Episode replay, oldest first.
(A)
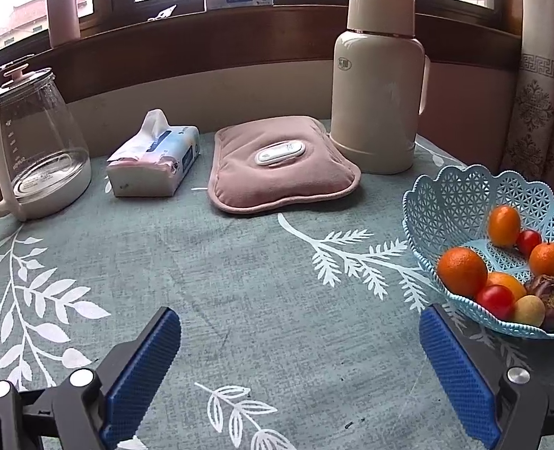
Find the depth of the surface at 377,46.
12.9 inches
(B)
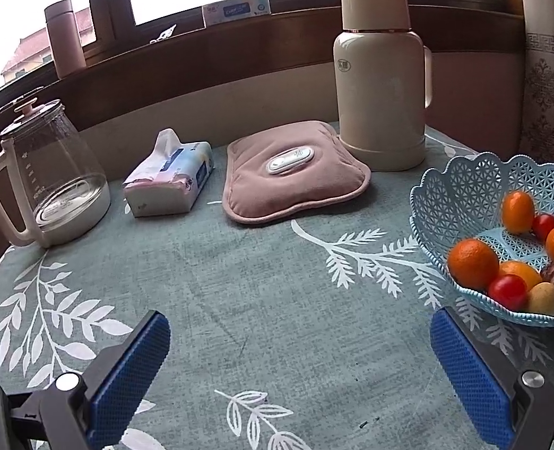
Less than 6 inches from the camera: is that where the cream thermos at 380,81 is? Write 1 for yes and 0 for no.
0
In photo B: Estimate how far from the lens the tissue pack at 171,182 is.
15.1 inches
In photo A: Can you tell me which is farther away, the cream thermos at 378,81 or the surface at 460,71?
the surface at 460,71
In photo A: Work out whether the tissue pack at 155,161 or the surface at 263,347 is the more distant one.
the tissue pack at 155,161
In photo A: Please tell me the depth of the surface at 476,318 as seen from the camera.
6.8 inches
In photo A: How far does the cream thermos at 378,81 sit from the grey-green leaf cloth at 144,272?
13.0 inches
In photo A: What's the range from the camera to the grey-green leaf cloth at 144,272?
10.9 inches
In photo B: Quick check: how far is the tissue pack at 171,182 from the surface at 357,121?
9.6 inches
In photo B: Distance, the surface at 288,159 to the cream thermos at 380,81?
5.8 inches
